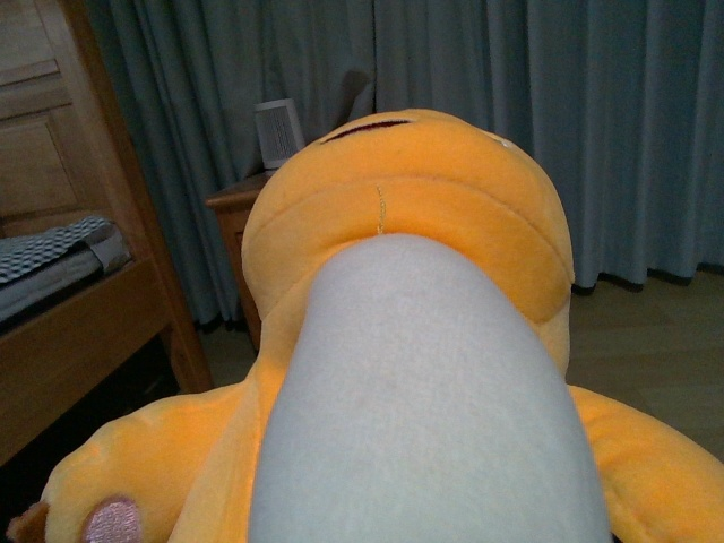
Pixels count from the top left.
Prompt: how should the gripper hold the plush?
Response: gently, around its soft body

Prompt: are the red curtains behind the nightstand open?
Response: The curtains are blue-green, not red, and they look drawn closed.

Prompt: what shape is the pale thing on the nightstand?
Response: It's a roughly rectangular, upright panel.

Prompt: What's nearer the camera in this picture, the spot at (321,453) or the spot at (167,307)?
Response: the spot at (321,453)

